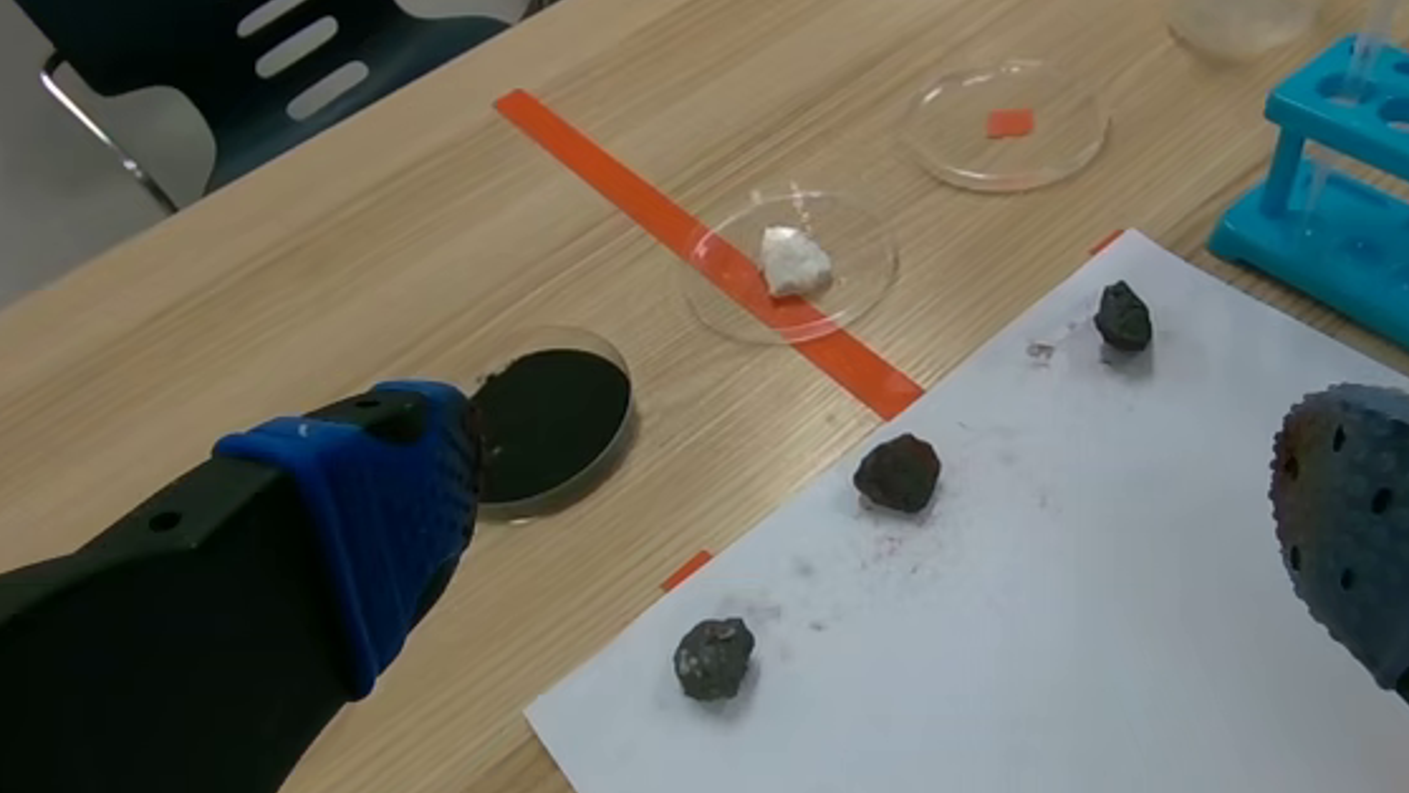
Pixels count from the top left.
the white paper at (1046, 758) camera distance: 28.2 centimeters
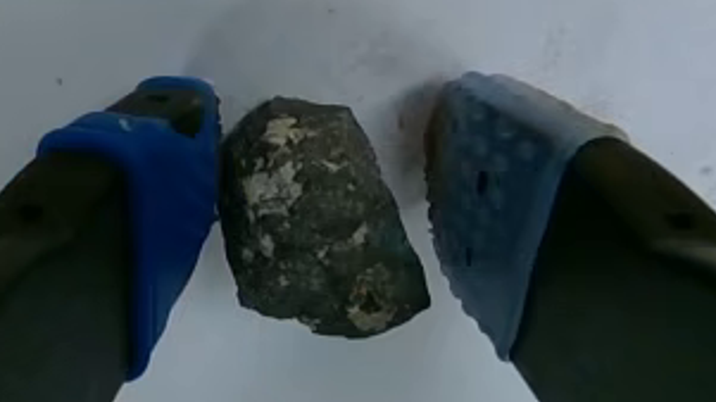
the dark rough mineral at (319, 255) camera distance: 11.7 centimeters
